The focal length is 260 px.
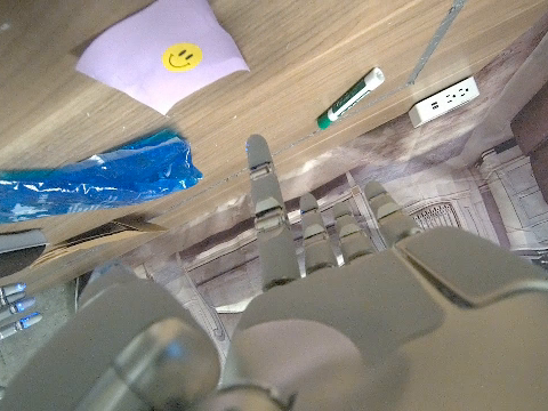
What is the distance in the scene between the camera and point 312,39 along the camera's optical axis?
19.9 centimetres

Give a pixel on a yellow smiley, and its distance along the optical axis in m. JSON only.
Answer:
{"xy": [169, 53], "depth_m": 0.156}

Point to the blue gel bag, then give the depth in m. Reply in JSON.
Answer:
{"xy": [89, 184], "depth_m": 0.246}

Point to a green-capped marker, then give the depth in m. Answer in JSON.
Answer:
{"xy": [351, 96], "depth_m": 0.329}

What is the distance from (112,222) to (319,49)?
439 millimetres

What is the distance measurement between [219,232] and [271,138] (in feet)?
1.577

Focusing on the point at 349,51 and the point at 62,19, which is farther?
the point at 349,51

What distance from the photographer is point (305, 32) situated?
18.8 centimetres

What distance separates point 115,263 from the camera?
951mm

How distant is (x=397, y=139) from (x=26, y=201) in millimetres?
707

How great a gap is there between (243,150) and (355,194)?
42.3cm

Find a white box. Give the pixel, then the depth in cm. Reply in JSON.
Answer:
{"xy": [442, 101], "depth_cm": 56.7}

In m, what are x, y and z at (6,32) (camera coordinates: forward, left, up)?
(0.119, 0.109, 0.065)

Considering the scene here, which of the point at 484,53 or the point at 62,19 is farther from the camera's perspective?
the point at 484,53

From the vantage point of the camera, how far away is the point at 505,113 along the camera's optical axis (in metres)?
0.579

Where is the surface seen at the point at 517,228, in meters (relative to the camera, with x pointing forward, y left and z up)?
(0.566, -0.596, -0.052)

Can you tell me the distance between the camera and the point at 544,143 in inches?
21.33

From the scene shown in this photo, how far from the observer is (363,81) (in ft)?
1.014

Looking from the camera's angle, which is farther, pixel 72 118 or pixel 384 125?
pixel 384 125

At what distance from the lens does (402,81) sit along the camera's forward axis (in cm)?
39.1

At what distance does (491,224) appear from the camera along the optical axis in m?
0.584
